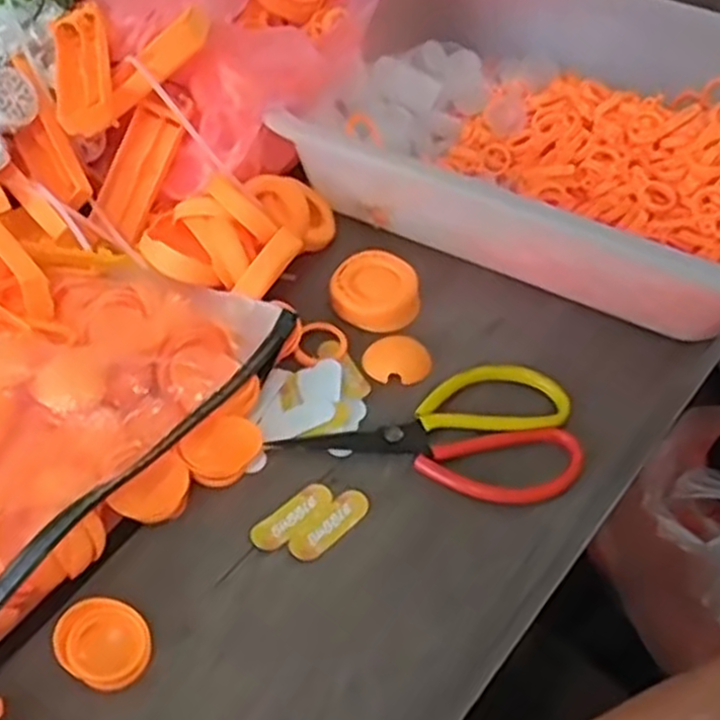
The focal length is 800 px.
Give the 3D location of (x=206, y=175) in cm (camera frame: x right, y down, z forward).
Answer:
(-10.2, -12.2, 52.3)

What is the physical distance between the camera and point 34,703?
14.06 inches

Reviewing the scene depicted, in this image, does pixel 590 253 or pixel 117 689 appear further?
pixel 590 253

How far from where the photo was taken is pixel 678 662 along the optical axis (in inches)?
23.58

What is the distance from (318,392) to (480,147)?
0.795 ft

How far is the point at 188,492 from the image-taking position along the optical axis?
0.43 meters

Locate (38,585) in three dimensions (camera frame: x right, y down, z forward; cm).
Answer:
(-15.4, 10.8, 37.7)

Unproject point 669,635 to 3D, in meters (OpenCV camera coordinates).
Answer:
(0.228, 0.203, 0.595)

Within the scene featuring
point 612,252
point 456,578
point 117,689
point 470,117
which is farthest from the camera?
point 470,117

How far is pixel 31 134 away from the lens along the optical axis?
52.1 centimetres

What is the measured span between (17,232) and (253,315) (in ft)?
0.53

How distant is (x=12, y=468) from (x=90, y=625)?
3.56 inches

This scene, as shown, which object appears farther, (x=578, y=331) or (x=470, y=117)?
(x=470, y=117)

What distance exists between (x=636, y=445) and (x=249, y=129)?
31.3 cm

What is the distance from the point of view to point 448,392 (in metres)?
0.48

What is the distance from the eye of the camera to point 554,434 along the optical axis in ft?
1.52

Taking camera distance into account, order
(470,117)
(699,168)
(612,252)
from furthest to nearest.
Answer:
(470,117) → (699,168) → (612,252)

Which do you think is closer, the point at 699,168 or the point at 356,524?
the point at 356,524

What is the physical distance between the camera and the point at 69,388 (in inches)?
15.90

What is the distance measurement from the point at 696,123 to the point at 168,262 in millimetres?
359

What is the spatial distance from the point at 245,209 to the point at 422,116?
0.19 meters

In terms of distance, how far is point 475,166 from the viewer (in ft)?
1.92

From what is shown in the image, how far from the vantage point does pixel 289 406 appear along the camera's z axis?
47.4 centimetres
